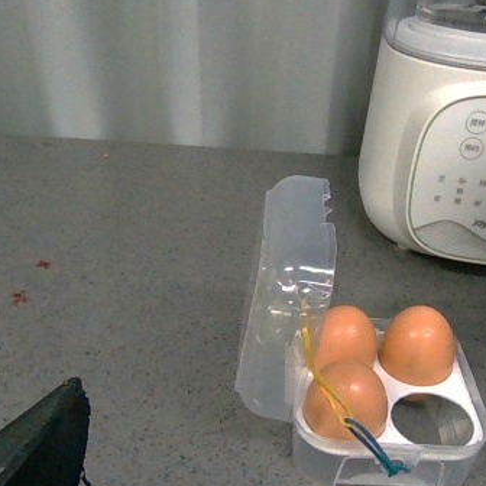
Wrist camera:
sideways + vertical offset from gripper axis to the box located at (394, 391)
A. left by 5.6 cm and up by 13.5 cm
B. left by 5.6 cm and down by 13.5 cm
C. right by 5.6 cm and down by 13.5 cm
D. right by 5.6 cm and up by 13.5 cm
C. right by 5.6 cm and down by 13.5 cm
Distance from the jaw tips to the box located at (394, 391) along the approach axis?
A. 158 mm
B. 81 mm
A. 158 mm
